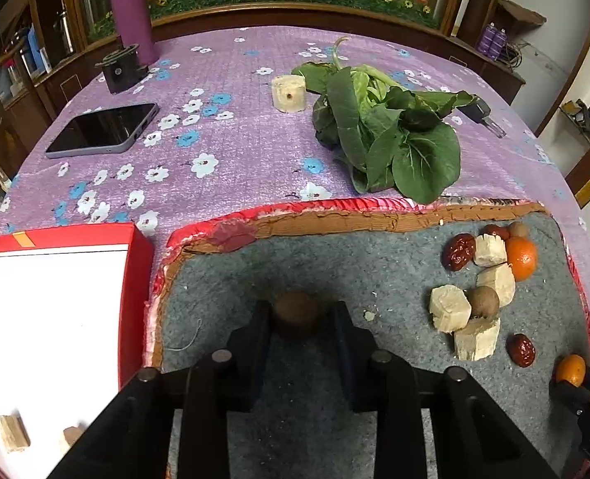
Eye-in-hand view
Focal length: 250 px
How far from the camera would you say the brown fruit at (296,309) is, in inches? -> 4.3 in or so.
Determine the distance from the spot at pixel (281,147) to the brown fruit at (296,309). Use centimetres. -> ~13.9 cm
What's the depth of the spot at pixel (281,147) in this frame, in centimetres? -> Approximately 19.8 cm.
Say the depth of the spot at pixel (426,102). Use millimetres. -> The depth is 154 mm.
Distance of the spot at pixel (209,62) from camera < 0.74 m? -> Yes.
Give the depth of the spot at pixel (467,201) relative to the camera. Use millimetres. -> Looks like 171 mm.
